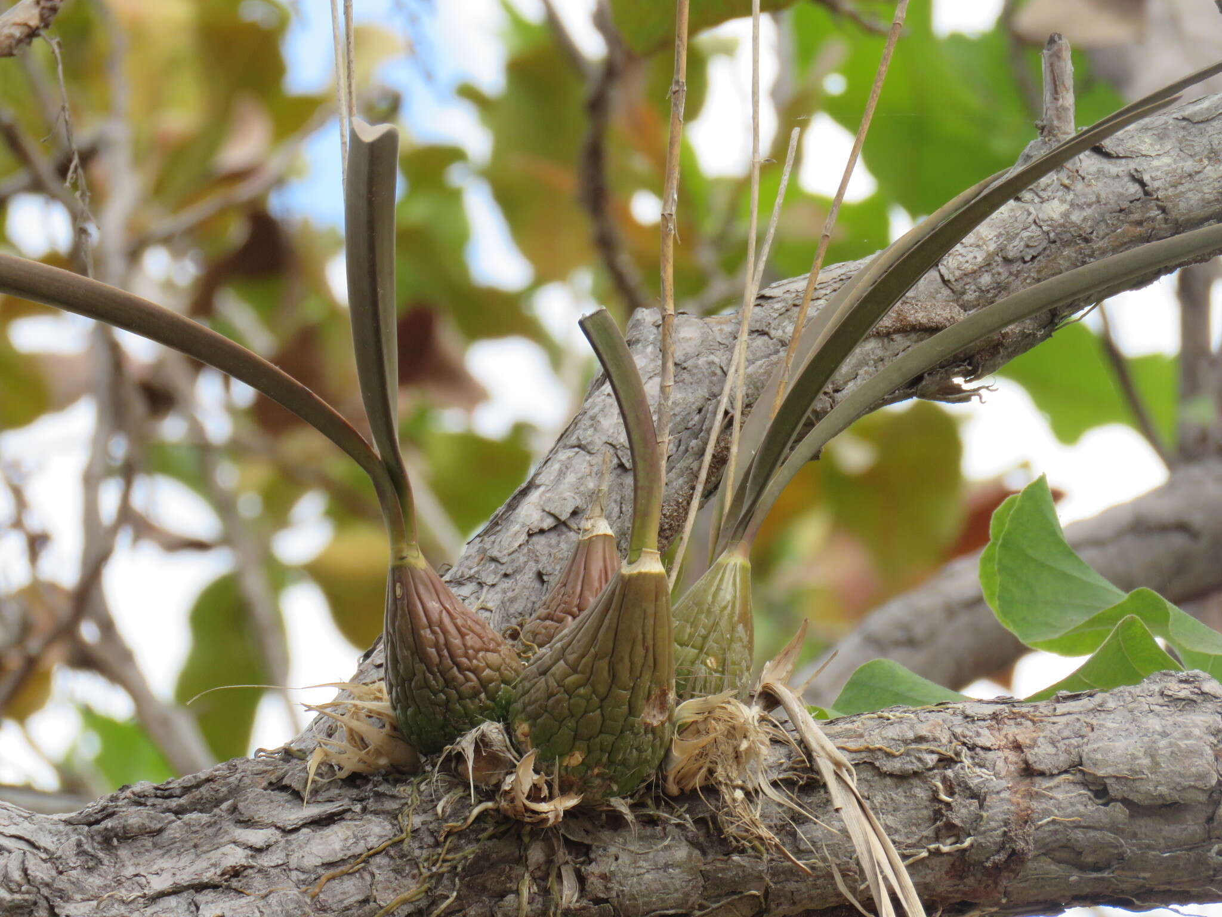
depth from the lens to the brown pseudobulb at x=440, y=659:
23.7 centimetres.
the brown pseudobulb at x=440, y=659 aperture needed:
1.9 centimetres.
